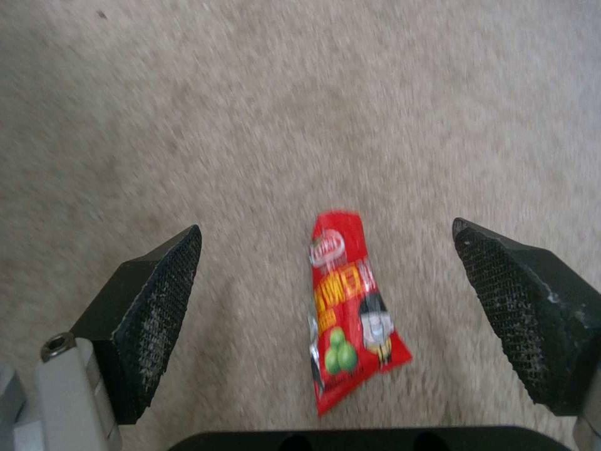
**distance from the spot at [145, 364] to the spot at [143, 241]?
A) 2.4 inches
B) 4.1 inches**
B

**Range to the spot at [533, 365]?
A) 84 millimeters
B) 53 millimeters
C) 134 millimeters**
A

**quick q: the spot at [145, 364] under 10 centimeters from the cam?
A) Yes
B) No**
A

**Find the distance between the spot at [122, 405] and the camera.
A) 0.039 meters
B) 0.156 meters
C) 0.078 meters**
C

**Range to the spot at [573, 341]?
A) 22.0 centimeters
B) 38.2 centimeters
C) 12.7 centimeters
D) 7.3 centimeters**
D

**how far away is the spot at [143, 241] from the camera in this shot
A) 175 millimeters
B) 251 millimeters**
A

